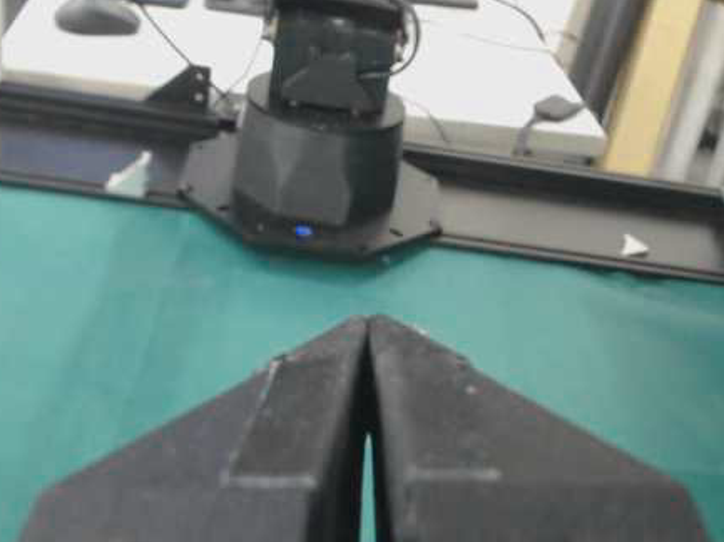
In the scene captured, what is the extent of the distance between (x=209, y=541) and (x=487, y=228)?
0.774 m

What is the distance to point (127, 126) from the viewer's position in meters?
0.884

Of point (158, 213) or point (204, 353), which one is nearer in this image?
point (204, 353)

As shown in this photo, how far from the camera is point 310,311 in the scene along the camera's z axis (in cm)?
69.4

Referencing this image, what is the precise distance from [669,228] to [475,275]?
0.720 ft

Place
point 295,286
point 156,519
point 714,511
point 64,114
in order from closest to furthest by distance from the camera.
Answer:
point 156,519, point 714,511, point 295,286, point 64,114

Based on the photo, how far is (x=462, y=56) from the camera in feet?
4.002

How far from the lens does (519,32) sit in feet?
4.380

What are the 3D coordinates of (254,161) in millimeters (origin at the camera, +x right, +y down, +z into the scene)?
(-76, -78, 773)

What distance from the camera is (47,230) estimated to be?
72.3 cm

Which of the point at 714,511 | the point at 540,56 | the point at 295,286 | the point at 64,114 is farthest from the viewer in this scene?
the point at 540,56

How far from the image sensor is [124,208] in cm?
76.7

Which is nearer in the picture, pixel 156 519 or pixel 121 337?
pixel 156 519

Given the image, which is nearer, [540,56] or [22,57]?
[22,57]

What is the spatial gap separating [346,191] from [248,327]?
14.4cm

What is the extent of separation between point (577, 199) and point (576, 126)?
20.1 cm

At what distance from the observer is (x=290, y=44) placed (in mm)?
708

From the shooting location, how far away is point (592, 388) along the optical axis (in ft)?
2.215

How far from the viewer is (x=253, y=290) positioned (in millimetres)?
704

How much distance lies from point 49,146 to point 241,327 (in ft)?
0.867

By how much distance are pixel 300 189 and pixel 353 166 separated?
4.1 cm

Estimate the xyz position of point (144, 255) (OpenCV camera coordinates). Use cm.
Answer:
(-14.3, -1.0, 71.7)

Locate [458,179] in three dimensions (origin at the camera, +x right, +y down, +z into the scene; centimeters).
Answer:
(8.1, -7.6, 91.1)
